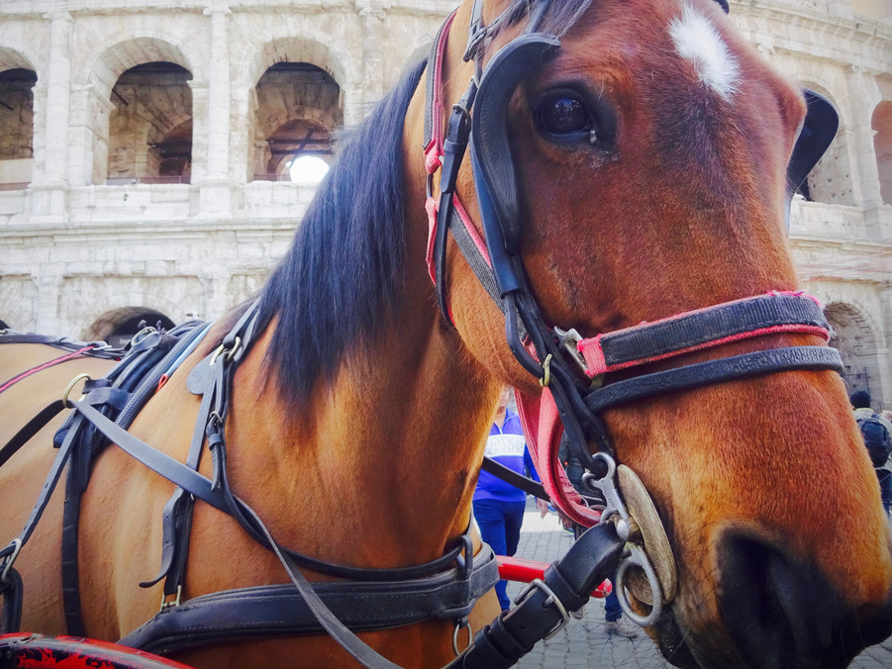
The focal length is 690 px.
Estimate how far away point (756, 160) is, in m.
0.67
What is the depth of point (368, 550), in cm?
92.1
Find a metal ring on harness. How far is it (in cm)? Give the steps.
Position in the image: (649, 579)
Edge pixels: (629, 543), (647, 625)
Size in pixels = sqrt((647 - 629)**2 + (625 - 543)**2) = 84 px
Physical size ~ 7.7 cm
Distance = focal length * physical size / size in pixels = 690 * 7.7 / 84 = 63.2 cm
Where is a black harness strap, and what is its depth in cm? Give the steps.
Position in the image: (297, 614)
Edge pixels: (119, 641), (489, 585)
Size in pixels = sqrt((489 - 119)**2 + (641 - 585)**2) = 374 px
Physical size ~ 48.6 cm
Distance = focal length * physical size / size in pixels = 690 * 48.6 / 374 = 89.7 cm
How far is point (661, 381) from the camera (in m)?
0.62
